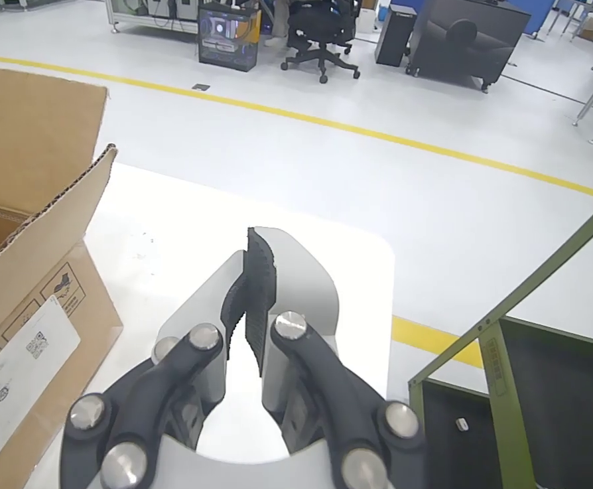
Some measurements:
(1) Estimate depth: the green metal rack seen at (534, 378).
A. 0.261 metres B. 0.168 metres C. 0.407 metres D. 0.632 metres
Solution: D
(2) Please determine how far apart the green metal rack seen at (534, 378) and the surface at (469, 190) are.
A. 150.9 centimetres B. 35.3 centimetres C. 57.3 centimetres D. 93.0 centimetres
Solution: A
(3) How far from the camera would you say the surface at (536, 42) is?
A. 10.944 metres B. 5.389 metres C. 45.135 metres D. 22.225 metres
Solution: B
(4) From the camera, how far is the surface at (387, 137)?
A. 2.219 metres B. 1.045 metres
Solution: A
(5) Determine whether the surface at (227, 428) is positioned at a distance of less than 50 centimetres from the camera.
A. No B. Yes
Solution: B
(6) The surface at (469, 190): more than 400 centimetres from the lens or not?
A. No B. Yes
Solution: A
